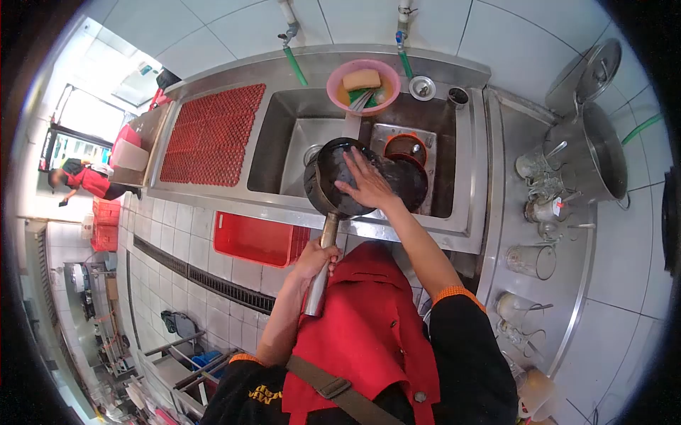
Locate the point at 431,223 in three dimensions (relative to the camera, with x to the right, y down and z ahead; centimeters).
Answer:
(24.6, 0.7, 59.1)

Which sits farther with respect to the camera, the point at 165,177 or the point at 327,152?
the point at 165,177

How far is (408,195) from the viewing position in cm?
76.5

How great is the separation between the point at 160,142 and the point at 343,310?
1.201 meters

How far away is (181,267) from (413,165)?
7.393 feet

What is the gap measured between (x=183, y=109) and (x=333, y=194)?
37.87 inches

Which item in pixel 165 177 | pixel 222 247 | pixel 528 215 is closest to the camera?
pixel 528 215

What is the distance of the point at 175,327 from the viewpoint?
1626mm

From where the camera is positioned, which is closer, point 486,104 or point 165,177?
point 486,104

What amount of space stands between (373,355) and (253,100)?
34.74 inches

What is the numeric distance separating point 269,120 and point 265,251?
3.014ft

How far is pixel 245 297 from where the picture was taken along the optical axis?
1570 mm

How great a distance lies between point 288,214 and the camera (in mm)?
656

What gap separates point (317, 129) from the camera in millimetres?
898

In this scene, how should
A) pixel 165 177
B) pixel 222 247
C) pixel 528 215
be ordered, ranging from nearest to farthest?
1. pixel 528 215
2. pixel 165 177
3. pixel 222 247

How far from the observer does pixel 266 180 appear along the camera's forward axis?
0.786 m

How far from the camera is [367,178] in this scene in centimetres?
52.1

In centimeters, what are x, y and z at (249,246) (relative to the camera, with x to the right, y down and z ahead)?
(-64.4, 17.5, 135.9)

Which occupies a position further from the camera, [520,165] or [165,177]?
[165,177]

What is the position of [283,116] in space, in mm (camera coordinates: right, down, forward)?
(-249, -422, 784)

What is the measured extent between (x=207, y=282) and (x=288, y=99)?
170.3 cm

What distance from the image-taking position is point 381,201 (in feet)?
1.587

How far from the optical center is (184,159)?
75.4 cm
